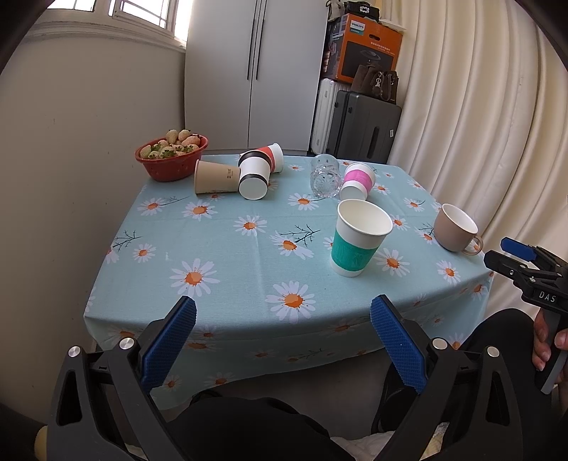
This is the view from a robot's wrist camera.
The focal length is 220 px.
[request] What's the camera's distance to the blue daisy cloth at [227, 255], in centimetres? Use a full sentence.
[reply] The range from the camera to the blue daisy cloth at [227, 255] is 31.2 centimetres.
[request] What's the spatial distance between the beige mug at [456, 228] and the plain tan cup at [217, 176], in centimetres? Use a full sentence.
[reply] Measured in 3D, the distance from the beige mug at [456, 228] to the plain tan cup at [217, 176] is 48.2 centimetres.
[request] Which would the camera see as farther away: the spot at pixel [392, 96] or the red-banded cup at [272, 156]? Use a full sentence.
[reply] Of the spot at pixel [392, 96] and the red-banded cup at [272, 156], the more distant from the viewpoint is the spot at pixel [392, 96].
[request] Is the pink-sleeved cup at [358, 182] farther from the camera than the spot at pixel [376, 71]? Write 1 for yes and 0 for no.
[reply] 0
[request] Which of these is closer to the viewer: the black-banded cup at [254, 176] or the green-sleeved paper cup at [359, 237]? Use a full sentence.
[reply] From the camera's viewpoint, the closer of the black-banded cup at [254, 176] and the green-sleeved paper cup at [359, 237] is the green-sleeved paper cup.
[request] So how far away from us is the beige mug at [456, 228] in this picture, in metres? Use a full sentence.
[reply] The range from the camera to the beige mug at [456, 228] is 0.334 metres.
